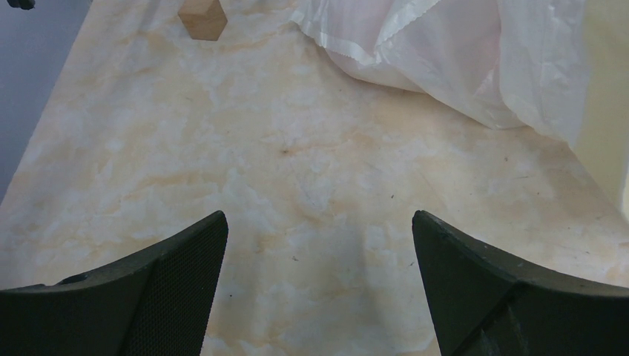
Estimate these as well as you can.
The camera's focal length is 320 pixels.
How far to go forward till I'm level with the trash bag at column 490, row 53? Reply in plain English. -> About 12.3 centimeters, forward only.
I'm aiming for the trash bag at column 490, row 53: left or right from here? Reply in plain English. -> Right, no doubt.
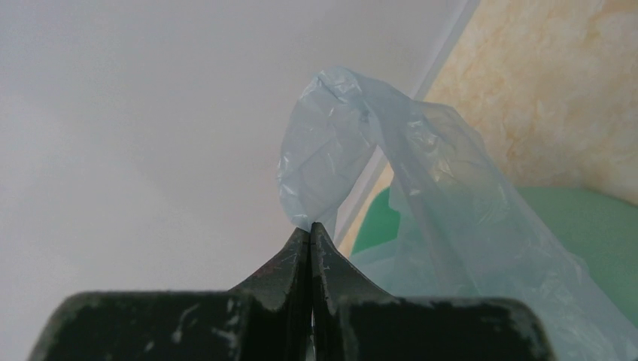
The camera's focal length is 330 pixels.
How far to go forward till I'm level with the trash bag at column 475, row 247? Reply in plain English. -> About 5.1 centimeters, forward only.
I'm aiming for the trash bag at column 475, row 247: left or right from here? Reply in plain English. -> Right, no doubt.
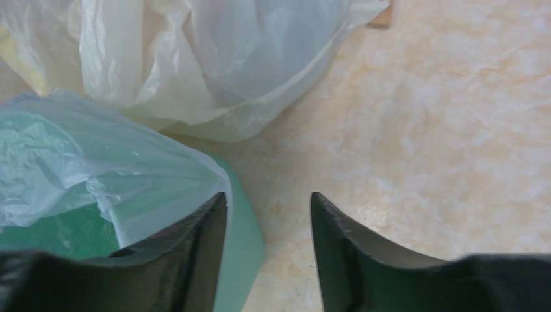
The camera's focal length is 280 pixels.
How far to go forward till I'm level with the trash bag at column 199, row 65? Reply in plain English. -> About 16.1 centimeters, forward only.
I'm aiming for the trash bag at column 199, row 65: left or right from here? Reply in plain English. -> Left, no doubt.
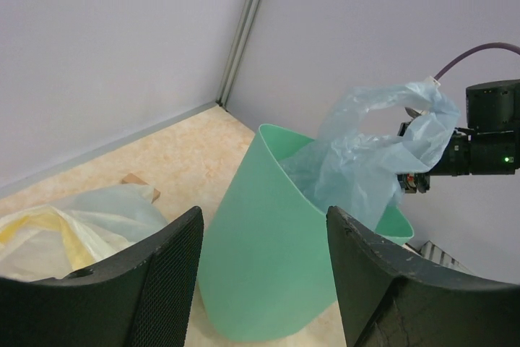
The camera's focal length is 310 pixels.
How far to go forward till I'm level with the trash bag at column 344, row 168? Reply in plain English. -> About 13.5 centimeters, forward only.
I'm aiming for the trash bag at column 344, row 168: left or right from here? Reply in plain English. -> Right, no doubt.
